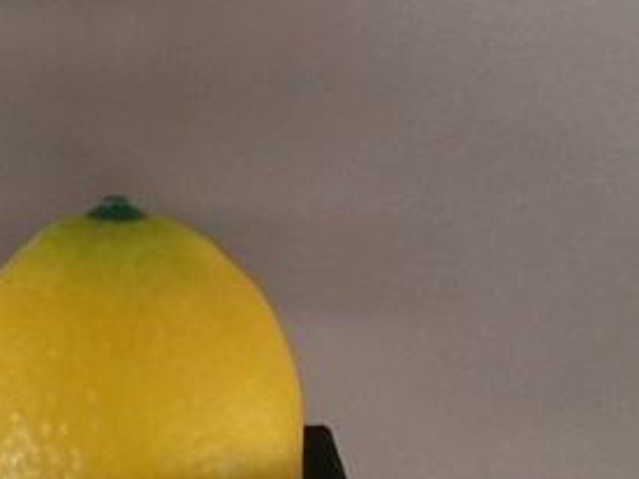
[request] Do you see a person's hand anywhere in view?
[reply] No, there is no person's hand in view.
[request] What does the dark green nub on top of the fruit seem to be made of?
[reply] Possibly plastic, or a natural stem
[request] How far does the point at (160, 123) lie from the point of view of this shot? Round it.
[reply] 23 cm
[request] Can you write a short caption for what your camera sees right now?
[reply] A yellow lemon with a green tip in front of a plain greyish surface.
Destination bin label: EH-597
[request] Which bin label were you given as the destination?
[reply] The destination bin label is EH-597.
